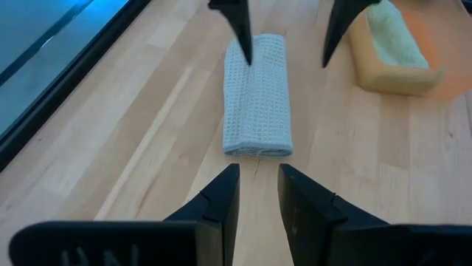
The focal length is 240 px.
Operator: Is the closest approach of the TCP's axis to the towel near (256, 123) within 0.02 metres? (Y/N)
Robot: N.
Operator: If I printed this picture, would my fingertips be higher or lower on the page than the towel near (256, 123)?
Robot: In the picture, the fingertips appear lower than the towel near (256, 123).
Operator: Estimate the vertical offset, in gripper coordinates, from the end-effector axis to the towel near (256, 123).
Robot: It's 4.2 centimetres down in the gripper's frame.
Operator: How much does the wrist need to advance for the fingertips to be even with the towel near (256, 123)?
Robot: Still 22.3 centimetres.
